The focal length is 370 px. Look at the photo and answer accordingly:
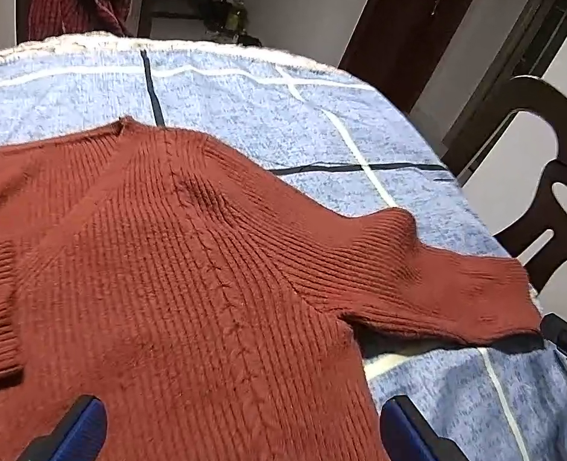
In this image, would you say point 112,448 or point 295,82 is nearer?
point 112,448

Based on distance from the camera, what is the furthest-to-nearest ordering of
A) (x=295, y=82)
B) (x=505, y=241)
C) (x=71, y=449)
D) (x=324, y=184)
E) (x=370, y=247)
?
1. (x=505, y=241)
2. (x=295, y=82)
3. (x=324, y=184)
4. (x=370, y=247)
5. (x=71, y=449)

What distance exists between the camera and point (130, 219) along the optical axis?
0.18 m

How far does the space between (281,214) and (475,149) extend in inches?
15.85

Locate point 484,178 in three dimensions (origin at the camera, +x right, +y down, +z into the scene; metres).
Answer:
(0.298, -0.086, 0.489)

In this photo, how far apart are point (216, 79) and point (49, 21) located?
74.9 centimetres

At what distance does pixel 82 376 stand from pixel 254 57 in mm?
389

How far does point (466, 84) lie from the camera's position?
2.25 m

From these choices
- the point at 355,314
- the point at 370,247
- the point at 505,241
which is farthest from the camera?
the point at 505,241

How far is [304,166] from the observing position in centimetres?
28.5

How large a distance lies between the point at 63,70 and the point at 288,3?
2.46 m

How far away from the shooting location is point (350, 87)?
42.3cm

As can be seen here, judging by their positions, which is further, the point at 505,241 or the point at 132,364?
the point at 505,241

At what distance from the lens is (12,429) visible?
0.319 feet

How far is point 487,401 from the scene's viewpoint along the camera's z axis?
0.19 metres

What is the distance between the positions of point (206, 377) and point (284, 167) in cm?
17.4

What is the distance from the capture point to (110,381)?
127 millimetres

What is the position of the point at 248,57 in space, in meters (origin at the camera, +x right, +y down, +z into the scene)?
(-0.036, -0.206, 0.403)

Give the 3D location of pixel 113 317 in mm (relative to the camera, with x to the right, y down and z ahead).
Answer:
(-75, 37, 147)

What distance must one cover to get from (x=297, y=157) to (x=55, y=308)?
208 mm

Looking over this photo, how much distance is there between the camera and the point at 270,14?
2414 millimetres

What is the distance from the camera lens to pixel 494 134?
46.9 cm

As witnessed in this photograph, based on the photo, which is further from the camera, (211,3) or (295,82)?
(211,3)
